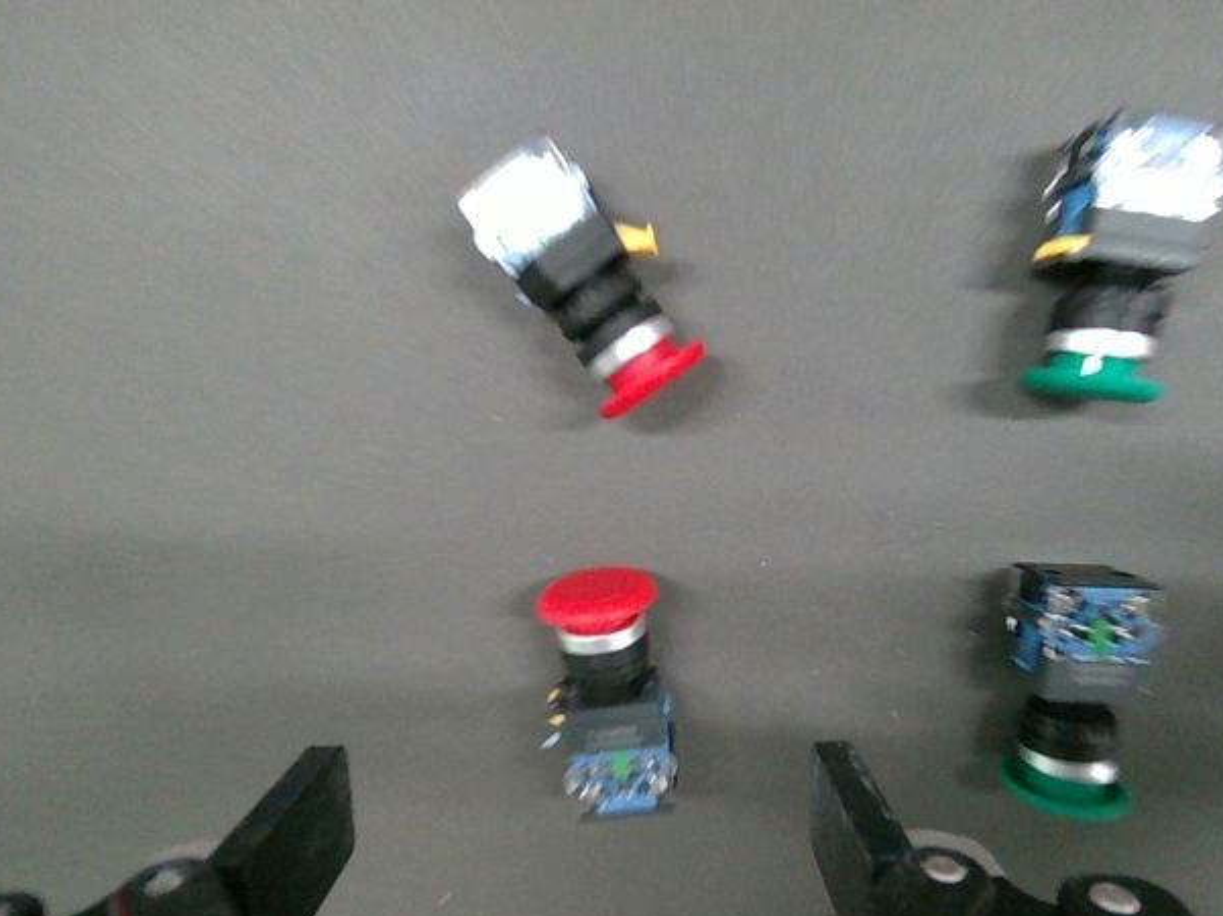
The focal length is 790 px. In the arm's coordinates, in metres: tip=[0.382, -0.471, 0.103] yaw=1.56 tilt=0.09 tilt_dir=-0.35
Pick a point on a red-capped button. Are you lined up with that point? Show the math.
Red-capped button: at (601, 599)
Where the gripper would land: (608, 649)
Error right in the image ~ -0.002 m
Error up in the image ~ 0.015 m
Image right, in the arm's axes = (cos(yaw), sin(yaw)) = (cos(1.56), sin(1.56)) = (0.011, 1.000)
Image up, in the arm's axes = (-sin(yaw), cos(yaw)) = (-1.000, 0.011)
Move = error right * image right + error up * image up = -0.002 * (0.011, 1.000) + 0.015 * (-1.000, 0.011) = (-0.015, -0.002) m
Target = tip + move = (0.382, -0.471) + (-0.015, -0.002) = (0.367, -0.473) m
Distance to move = sqrt((-0.015)**2 + (-0.002)**2) = 0.015 m
Lined up (within 0.02 m)? 0.015 < 0.02, so yes
